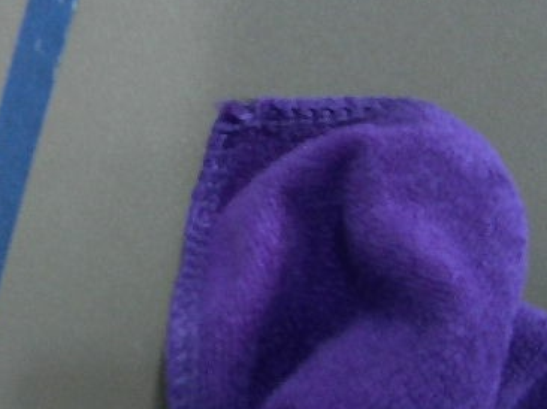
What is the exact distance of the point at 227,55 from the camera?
154 mm

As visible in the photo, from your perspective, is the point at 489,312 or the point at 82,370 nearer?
the point at 489,312

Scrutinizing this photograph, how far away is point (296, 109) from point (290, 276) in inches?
1.46

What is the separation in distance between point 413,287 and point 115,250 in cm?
6.5

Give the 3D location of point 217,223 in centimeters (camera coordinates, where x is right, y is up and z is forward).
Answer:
(-1.2, -0.4, 14.8)

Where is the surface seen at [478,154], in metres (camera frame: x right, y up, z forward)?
(0.040, 0.010, 0.139)

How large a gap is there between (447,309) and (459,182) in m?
0.03

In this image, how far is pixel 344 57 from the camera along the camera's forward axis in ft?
0.51

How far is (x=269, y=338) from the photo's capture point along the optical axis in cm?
13.9

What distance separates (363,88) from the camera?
15.7 centimetres

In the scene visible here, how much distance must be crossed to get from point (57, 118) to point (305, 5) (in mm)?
60

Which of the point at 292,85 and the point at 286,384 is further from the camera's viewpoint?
the point at 292,85

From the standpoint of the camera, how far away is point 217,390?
0.14m

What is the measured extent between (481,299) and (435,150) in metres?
0.03

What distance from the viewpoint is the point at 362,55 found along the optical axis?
15.7cm

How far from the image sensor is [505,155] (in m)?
0.16

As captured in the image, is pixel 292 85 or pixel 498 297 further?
pixel 292 85

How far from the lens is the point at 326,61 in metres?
0.16

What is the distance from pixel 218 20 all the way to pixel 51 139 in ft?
0.15

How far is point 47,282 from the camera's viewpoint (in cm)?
15.0

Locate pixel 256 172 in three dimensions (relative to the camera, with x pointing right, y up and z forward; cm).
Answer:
(-0.4, 0.7, 15.1)
